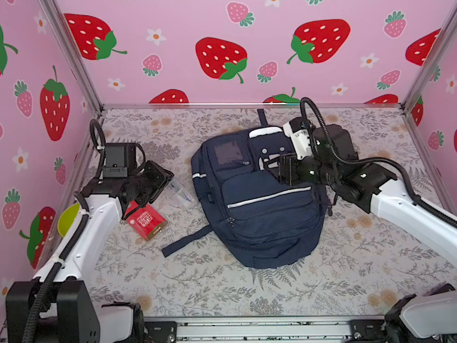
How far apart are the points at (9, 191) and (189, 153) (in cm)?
50.7
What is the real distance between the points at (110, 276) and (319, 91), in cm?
92.0
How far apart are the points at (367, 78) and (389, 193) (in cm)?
73.8
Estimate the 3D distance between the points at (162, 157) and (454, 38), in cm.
101.1
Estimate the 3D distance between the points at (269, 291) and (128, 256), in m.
0.39
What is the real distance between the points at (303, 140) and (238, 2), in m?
0.50
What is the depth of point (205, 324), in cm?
78.7
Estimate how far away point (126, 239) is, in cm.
91.0
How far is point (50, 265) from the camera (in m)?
0.45
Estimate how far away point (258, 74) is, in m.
1.18
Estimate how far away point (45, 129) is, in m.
0.95
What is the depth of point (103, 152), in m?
0.67
